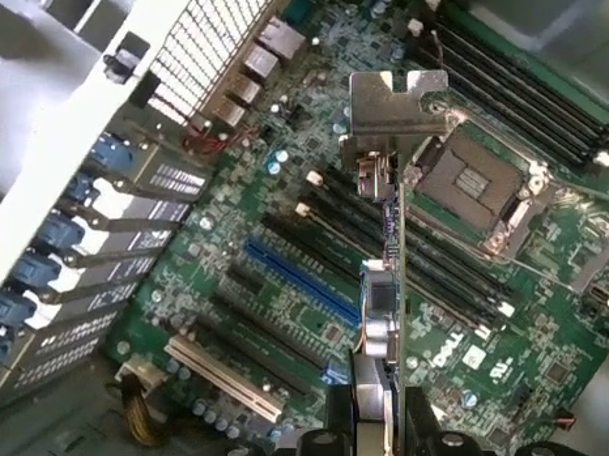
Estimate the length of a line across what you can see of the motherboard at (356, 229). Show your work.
True size ≈ 28.7 cm
Edges: (225, 149), (593, 374)
Size in the image = √((593 − 225)² + (374 − 149)²) = 431 px
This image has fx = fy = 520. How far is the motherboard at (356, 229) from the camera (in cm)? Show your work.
Depth = focal length × true size ÷ size in the image = 520 × 28.7 ÷ 431 = 34.6 cm
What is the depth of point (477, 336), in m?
0.341
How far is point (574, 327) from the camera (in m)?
0.341
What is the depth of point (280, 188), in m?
0.338
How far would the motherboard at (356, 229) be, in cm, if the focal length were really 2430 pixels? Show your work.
Depth = focal length × true size ÷ size in the image = 2430 × 28.7 ÷ 431 = 161.8 cm
